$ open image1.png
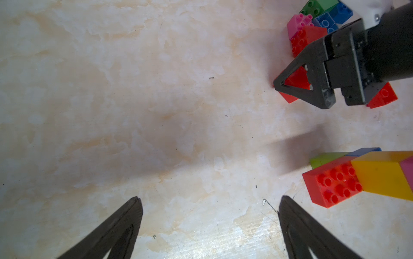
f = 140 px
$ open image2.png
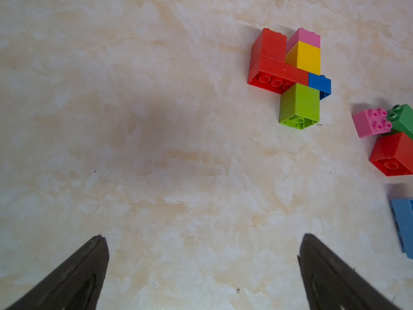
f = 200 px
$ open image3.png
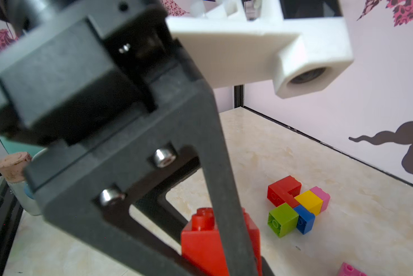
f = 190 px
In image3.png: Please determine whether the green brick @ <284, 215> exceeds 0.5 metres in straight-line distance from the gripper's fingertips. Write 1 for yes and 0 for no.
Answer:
0
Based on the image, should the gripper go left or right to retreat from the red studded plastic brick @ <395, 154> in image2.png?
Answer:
left
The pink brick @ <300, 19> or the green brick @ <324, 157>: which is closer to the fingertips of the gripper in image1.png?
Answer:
green brick
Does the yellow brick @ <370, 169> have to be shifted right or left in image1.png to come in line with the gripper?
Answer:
left
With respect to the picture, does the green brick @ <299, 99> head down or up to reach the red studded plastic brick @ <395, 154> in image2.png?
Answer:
down
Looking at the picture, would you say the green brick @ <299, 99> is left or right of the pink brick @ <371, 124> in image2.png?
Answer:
left
